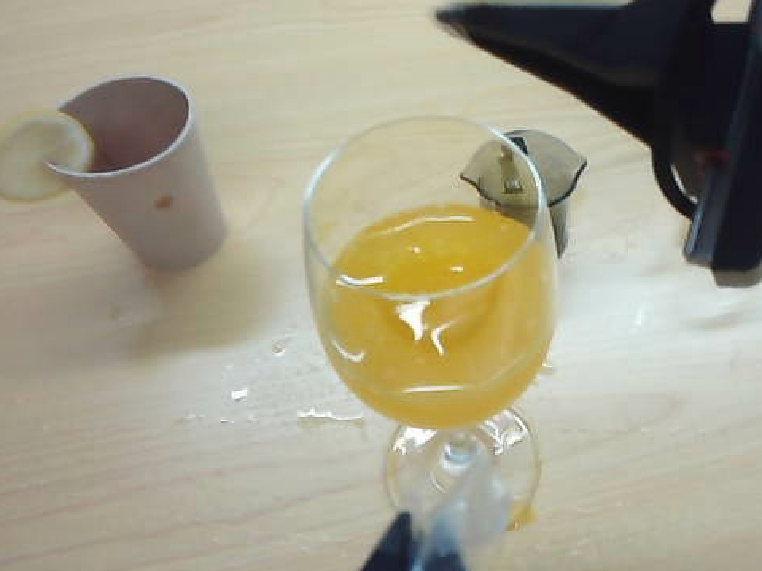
Q: How far must the fingertips go to be at the juice near [438, 331]?
[A] 0.155 m
[B] 0.110 m
[C] 0.078 m
A: B
Q: The gripper needs to line up with the beige paper cup near [148, 183]; what side-to-side move does that take?
[A] left 0.162 m
[B] right 0.162 m
A: A
Q: depth of the beige paper cup near [148, 183]
[A] 2.592 m
[B] 0.695 m
[C] 1.342 m
[D] 0.359 m
A: D
